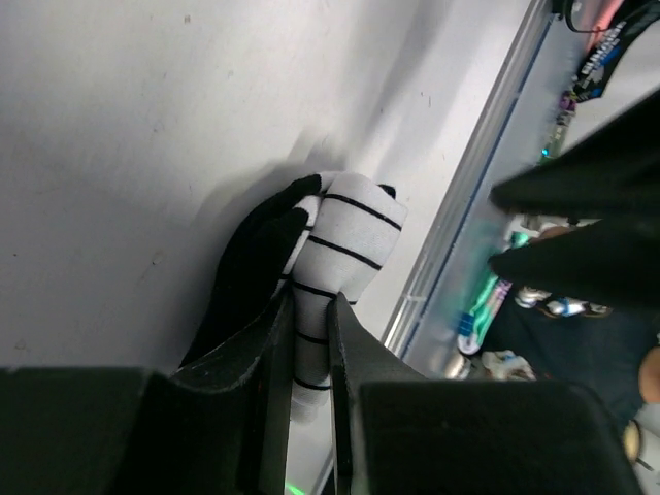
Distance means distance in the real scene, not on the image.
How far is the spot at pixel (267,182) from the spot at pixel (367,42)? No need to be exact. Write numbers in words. Seven centimetres.
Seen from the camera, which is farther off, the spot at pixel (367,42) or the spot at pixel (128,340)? The spot at pixel (367,42).
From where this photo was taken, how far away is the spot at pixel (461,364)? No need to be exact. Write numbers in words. Seventy-five centimetres.
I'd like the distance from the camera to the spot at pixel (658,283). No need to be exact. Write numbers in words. Fourteen centimetres.
